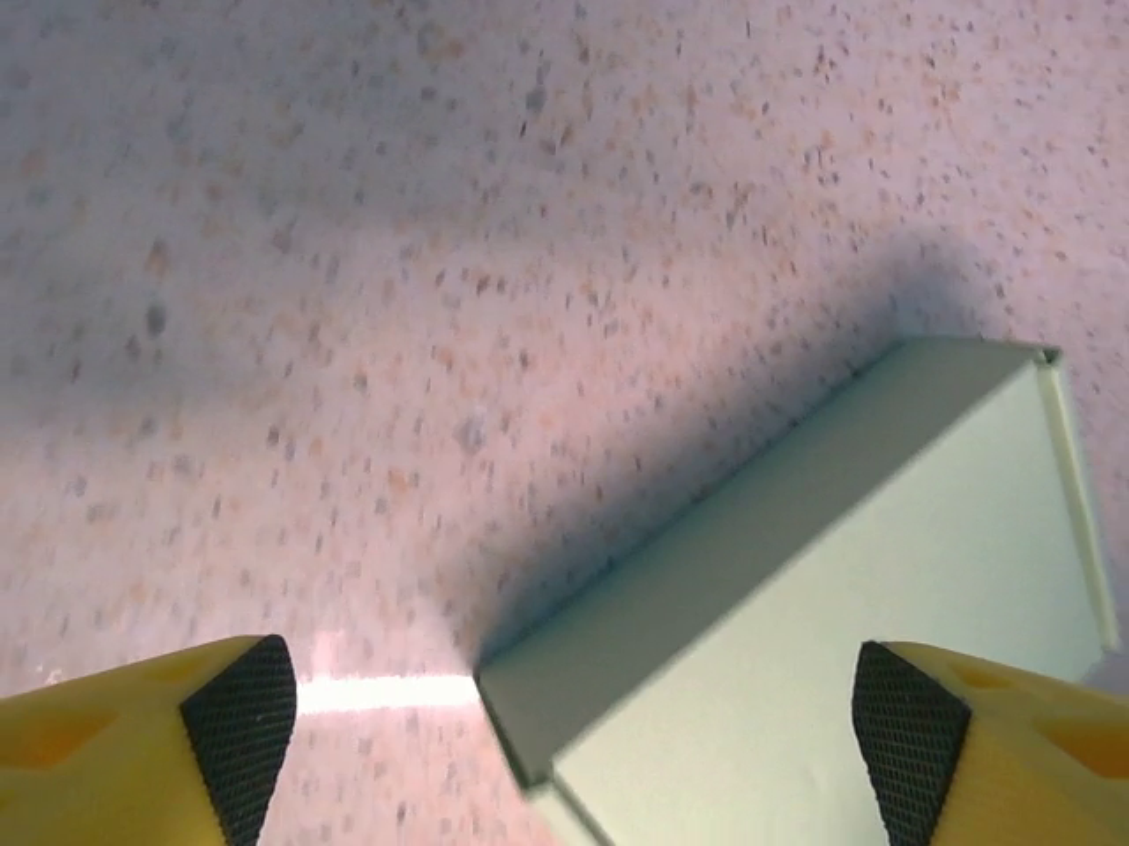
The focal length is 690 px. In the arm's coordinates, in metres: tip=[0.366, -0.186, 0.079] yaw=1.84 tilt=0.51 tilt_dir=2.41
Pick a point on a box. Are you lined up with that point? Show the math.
Box: at (672, 712)
Spot straight below the gripper: (447, 519)
Offset right in the image ≈ 0.034 m
Offset up in the image ≈ -0.032 m
Image right, in the arm's axes = (cos(yaw), sin(yaw)) = (cos(1.84), sin(1.84)) = (-0.266, 0.964)
Image up, in the arm's axes = (-sin(yaw), cos(yaw)) = (-0.964, -0.266)
Move = offset right * image right + offset up * image up = 0.034 * (-0.266, 0.964) + (-0.032) * (-0.964, -0.266) = (0.022, 0.041) m
New position = tip + move = (0.366, -0.186) + (0.022, 0.041) = (0.388, -0.145) m
Distance to move = sqrt(0.022^2 + 0.041^2) = 0.047 m
Lined up (within 0.02 m)? 0.047 >= 0.02, so no
